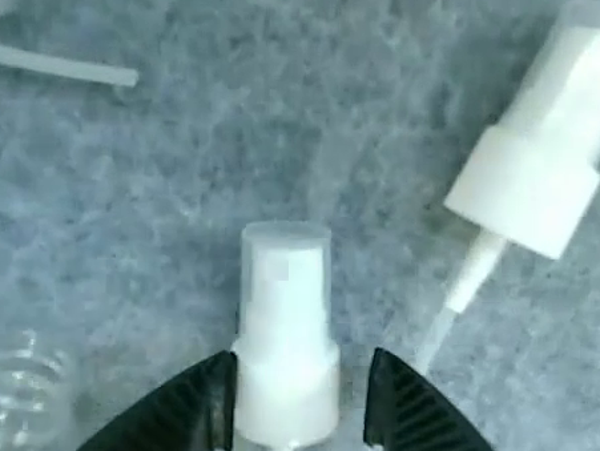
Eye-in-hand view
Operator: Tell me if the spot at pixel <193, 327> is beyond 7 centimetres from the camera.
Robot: Yes.
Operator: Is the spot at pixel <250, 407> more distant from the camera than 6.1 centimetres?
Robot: Yes.
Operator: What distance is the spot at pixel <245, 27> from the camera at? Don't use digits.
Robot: Eleven centimetres.
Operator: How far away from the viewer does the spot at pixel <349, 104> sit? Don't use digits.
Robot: Twelve centimetres.
